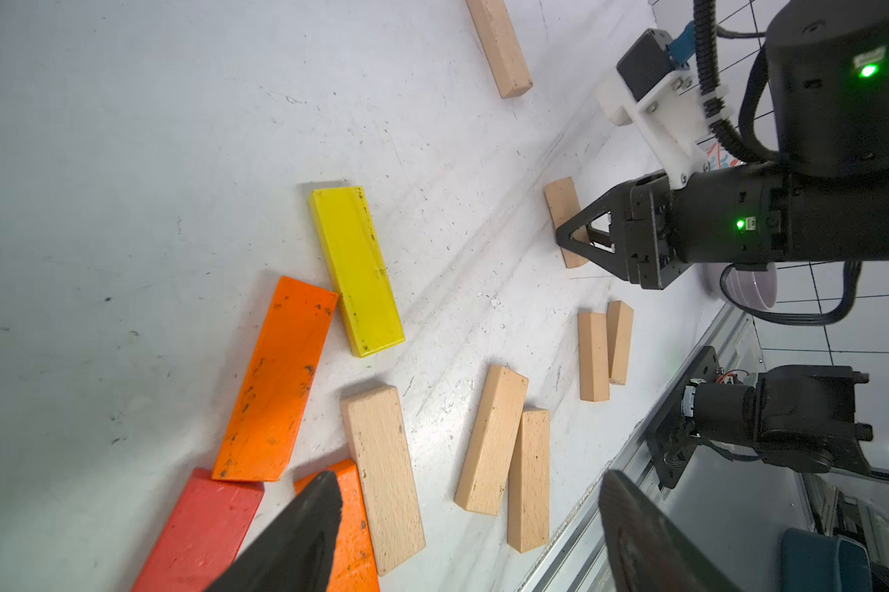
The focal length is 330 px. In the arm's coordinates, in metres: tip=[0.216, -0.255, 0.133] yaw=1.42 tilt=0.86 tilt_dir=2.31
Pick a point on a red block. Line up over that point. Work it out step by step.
Red block: at (212, 514)
Spot straight below the gripper: (349, 426)
Offset right in the image ≈ -0.056 m
Offset up in the image ≈ -0.027 m
Image right, in the arm's axes = (cos(yaw), sin(yaw)) = (cos(1.42), sin(1.42)) = (0.150, 0.989)
Image up, in the arm's axes = (-sin(yaw), cos(yaw)) = (-0.989, 0.150)
Move = offset right · image right + offset up · image up = -0.056 · (0.150, 0.989) + (-0.027) · (-0.989, 0.150) = (0.018, -0.059) m
Goal = tip + move = (0.216, -0.255) + (0.018, -0.059) = (0.234, -0.314) m
Length of the move = √(0.018² + (-0.059)²) = 0.062 m
Lined up before moving (within 0.02 m)? 0.062 ≥ 0.02, so no
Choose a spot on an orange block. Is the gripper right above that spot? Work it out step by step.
Orange block: at (279, 378)
Spot straight below the gripper: (349, 426)
Offset right in the image ≈ -0.034 m
Offset up in the image ≈ 0.024 m
Image right, in the arm's axes = (cos(yaw), sin(yaw)) = (cos(1.42), sin(1.42)) = (0.150, 0.989)
Image up, in the arm's axes = (-sin(yaw), cos(yaw)) = (-0.989, 0.150)
Move = offset right · image right + offset up · image up = -0.034 · (0.150, 0.989) + 0.024 · (-0.989, 0.150) = (-0.029, -0.030) m
Goal = tip + move = (0.216, -0.255) + (-0.029, -0.030) = (0.187, -0.285) m
Length of the move = √((-0.029)² + (-0.030)²) = 0.042 m
Lined up (within 0.02 m)? 0.042 ≥ 0.02, so no
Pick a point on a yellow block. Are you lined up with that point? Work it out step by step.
Yellow block: at (338, 206)
Spot straight below the gripper: (349, 426)
Offset right in the image ≈ -0.012 m
Offset up in the image ≈ 0.110 m
Image right, in the arm's axes = (cos(yaw), sin(yaw)) = (cos(1.42), sin(1.42)) = (0.150, 0.989)
Image up, in the arm's axes = (-sin(yaw), cos(yaw)) = (-0.989, 0.150)
Move = offset right · image right + offset up · image up = -0.012 · (0.150, 0.989) + 0.110 · (-0.989, 0.150) = (-0.111, 0.005) m
Goal = tip + move = (0.216, -0.255) + (-0.111, 0.005) = (0.105, -0.250) m
Length of the move = √((-0.111)² + 0.005²) = 0.111 m
Lined up (within 0.02 m)? 0.111 ≥ 0.02, so no
